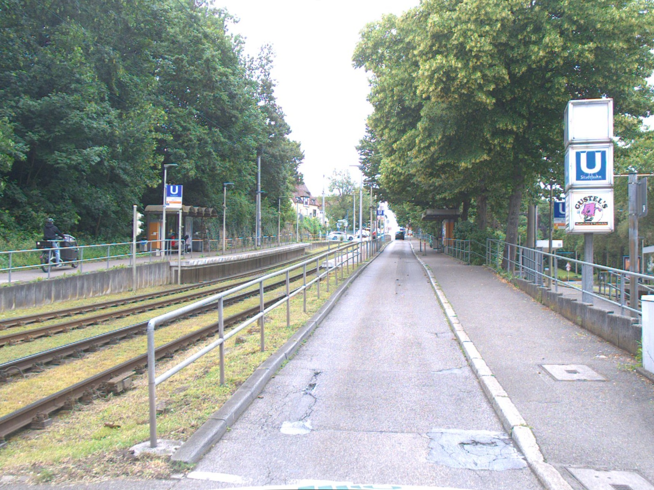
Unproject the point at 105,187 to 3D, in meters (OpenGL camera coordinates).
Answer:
(-11.62, 2.88, -34.37)

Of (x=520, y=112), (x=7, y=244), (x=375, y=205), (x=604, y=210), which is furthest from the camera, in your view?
(x=375, y=205)

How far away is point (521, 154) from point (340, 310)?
9147mm

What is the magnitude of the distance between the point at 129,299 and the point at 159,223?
14.3m

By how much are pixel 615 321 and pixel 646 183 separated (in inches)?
74.0

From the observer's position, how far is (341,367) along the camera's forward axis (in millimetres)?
7999

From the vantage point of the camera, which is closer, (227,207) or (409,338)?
(409,338)

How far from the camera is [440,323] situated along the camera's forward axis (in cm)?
1186

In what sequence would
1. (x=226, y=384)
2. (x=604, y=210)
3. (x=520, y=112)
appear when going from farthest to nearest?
1. (x=520, y=112)
2. (x=604, y=210)
3. (x=226, y=384)

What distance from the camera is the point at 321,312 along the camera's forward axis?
12.9 metres

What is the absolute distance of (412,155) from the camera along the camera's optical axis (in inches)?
754

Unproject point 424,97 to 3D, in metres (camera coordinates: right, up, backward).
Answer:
(2.57, 3.73, -17.52)

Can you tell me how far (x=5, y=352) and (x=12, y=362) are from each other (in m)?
1.10

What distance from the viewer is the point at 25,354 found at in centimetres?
1102

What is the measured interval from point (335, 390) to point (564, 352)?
3.35 m

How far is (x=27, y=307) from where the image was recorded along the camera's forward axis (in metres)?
18.3

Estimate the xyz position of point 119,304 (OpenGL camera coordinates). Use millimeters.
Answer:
(-6498, -1765, -20530)

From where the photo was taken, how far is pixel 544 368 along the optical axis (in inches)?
298

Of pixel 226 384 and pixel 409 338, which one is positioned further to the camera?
pixel 409 338

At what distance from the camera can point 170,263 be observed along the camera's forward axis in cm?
3250

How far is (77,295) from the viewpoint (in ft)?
69.1

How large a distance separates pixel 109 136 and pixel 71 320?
15.6 metres

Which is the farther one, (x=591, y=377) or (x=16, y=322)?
(x=16, y=322)
